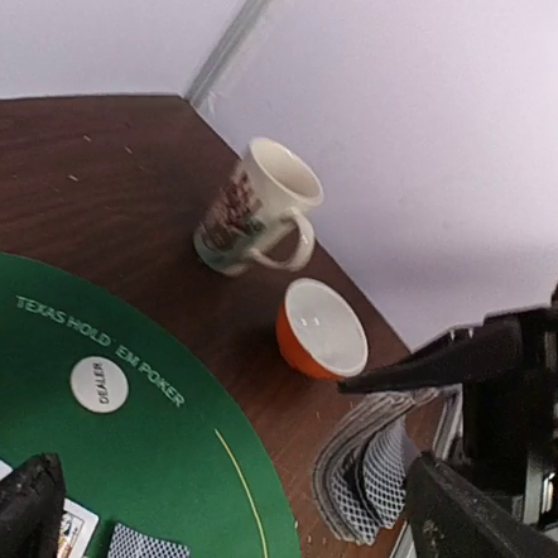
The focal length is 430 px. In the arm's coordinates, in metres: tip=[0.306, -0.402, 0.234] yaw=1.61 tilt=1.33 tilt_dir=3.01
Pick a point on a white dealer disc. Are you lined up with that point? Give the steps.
White dealer disc: at (99, 381)
Where the gripper would land, going straight down: (44, 554)
Error right in the image: about 0.012 m
Error up in the image: about 0.141 m
Image right, in the arm's axes = (cos(yaw), sin(yaw)) = (cos(1.61), sin(1.61)) = (-0.039, 0.999)
Image up, in the arm's axes = (-sin(yaw), cos(yaw)) = (-0.999, -0.039)
Move = error right * image right + error up * image up = 0.012 * (-0.039, 0.999) + 0.141 * (-0.999, -0.039) = (-0.141, 0.006) m
Target = tip + move = (0.306, -0.402) + (-0.141, 0.006) = (0.165, -0.396) m
Length of the move = sqrt((-0.141)^2 + 0.006^2) = 0.141 m
Lined up (within 0.02 m)? 0.141 >= 0.02, so no
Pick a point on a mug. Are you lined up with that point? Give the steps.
Mug: at (267, 197)
Where the gripper would land, going straight down: (44, 554)
Error right in the image: about 0.090 m
Error up in the image: about 0.312 m
Image right, in the arm's axes = (cos(yaw), sin(yaw)) = (cos(1.61), sin(1.61)) = (-0.039, 0.999)
Image up, in the arm's axes = (-sin(yaw), cos(yaw)) = (-0.999, -0.039)
Move = error right * image right + error up * image up = 0.090 * (-0.039, 0.999) + 0.312 * (-0.999, -0.039) = (-0.315, 0.078) m
Target = tip + move = (0.306, -0.402) + (-0.315, 0.078) = (-0.009, -0.324) m
Length of the move = sqrt((-0.315)^2 + 0.078^2) = 0.325 m
Lined up (within 0.02 m)? 0.325 >= 0.02, so no
